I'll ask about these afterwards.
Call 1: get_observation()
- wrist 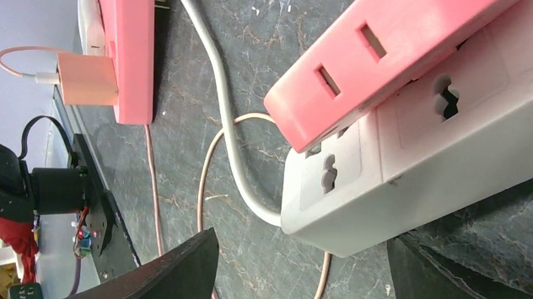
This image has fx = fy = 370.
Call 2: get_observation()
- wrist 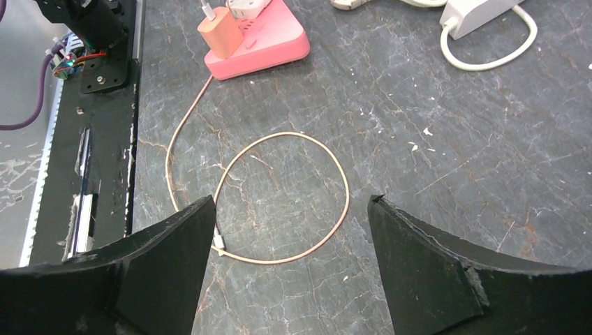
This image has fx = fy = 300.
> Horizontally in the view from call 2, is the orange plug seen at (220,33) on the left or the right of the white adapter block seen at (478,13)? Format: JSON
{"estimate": "left"}
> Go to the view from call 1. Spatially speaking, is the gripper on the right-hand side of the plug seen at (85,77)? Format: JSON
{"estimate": true}
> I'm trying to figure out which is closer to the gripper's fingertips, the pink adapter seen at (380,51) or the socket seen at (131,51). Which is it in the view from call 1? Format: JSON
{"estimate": "pink adapter"}
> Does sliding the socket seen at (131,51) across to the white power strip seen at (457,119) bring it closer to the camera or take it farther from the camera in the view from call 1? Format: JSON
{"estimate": "closer"}
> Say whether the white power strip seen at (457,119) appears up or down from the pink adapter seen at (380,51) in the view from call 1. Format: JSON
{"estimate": "down"}
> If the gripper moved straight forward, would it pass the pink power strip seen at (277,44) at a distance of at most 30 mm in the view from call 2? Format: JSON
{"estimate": false}
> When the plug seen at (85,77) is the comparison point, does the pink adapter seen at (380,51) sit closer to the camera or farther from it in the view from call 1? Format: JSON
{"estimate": "closer"}
